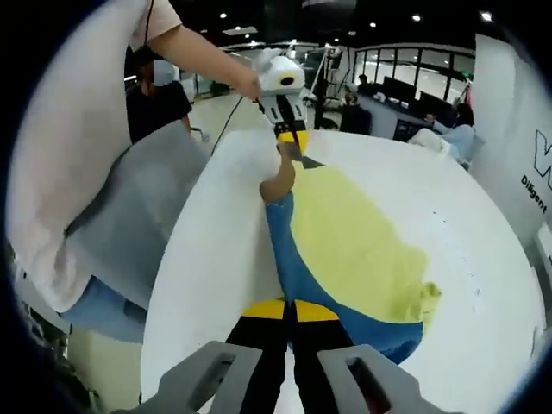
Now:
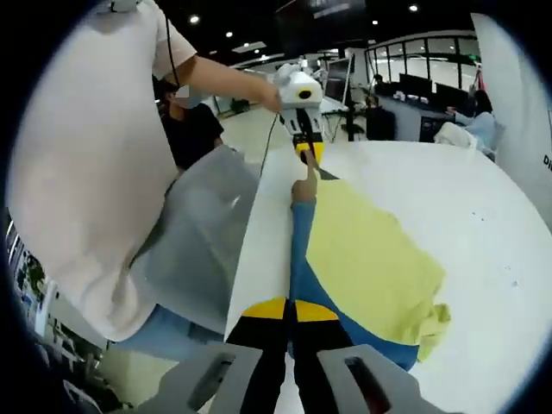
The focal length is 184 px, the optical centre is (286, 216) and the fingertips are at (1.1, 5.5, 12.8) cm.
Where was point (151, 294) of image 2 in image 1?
[88, 265]
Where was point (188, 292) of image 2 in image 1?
[126, 267]
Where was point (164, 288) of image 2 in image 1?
[102, 260]
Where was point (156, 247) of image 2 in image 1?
[98, 217]
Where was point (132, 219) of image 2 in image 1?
[77, 187]
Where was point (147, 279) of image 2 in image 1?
[84, 249]
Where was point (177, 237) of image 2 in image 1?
[122, 209]
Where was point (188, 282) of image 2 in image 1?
[128, 256]
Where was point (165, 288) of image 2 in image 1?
[103, 260]
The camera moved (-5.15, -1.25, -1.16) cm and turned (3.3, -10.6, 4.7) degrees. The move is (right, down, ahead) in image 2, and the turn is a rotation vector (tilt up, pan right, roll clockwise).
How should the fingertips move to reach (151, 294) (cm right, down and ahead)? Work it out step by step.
In image 1: (88, 265)
Lens distortion: too large to triangulate
Depth by eye: about 18.3 cm
Right of the camera: about -18.4 cm
Down from the camera: about 10.7 cm
From the fingertips = (right, down, depth) - fingertips = (-18.4, 10.7, 18.3) - (1.1, 5.5, 12.8) = (-19.5, 5.2, 5.5) cm
Between the fingers? no
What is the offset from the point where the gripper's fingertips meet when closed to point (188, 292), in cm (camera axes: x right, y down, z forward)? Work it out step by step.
In image 1: (126, 267)
Lens distortion: too large to triangulate
Depth by eye: about 23.9 cm
Right of the camera: about -15.3 cm
Down from the camera: about 12.0 cm
From the fingertips = (right, down, depth) - fingertips = (-15.3, 12.0, 23.9) - (1.1, 5.5, 12.8) = (-16.4, 6.5, 11.1) cm
Between the fingers? no
